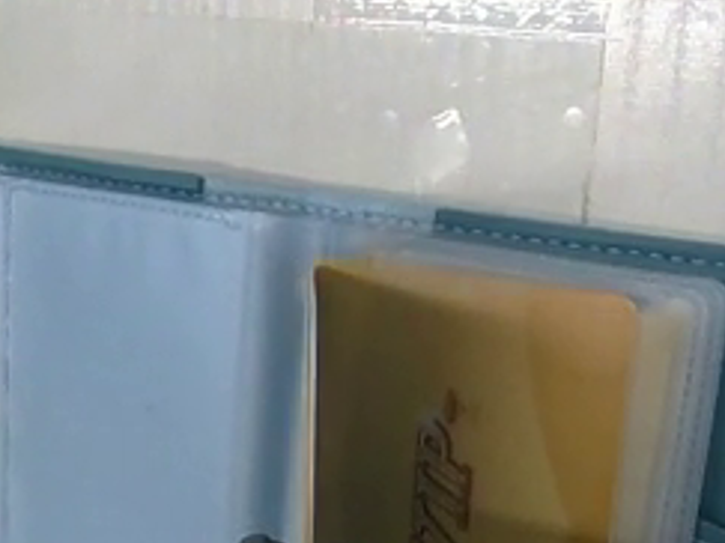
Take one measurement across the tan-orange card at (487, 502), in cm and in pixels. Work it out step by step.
Actual size ≈ 4.7 cm
Edge pixels: (315, 483), (608, 516)
Size in pixels = sqrt((608 - 315)^2 + (516 - 483)^2) = 295 px
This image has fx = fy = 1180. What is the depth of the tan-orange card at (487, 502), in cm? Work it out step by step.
Depth = focal length * actual size / size in pixels = 1180 * 4.7 / 295 = 18.8 cm
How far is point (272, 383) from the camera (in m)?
0.197
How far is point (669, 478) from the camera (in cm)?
16.6
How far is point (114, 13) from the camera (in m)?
0.206
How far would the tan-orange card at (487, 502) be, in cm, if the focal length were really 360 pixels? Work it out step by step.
Depth = focal length * actual size / size in pixels = 360 * 4.7 / 295 = 5.7 cm
